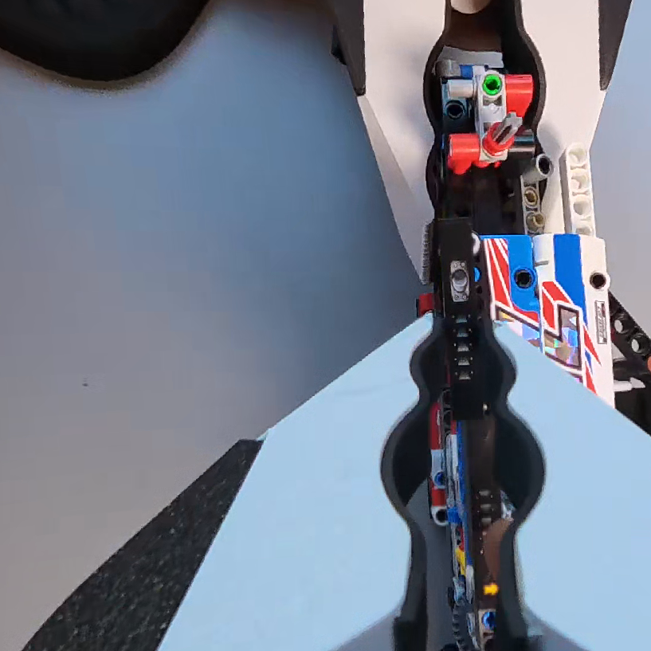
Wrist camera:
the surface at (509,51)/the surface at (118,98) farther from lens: the surface at (118,98)
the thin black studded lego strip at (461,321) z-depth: 5.8 inches
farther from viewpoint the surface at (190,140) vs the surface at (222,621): the surface at (190,140)
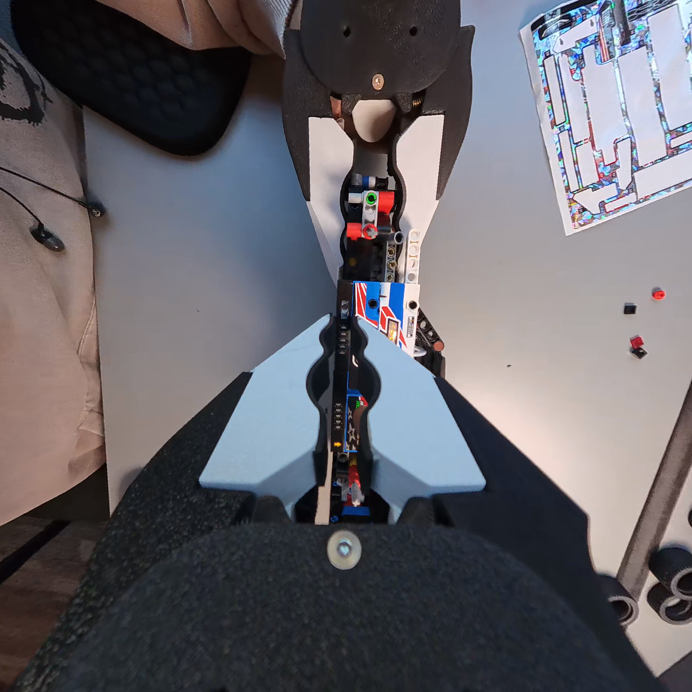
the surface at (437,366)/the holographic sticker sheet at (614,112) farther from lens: the holographic sticker sheet at (614,112)
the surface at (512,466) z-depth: 2.7 inches
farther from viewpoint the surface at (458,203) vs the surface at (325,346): the surface at (458,203)
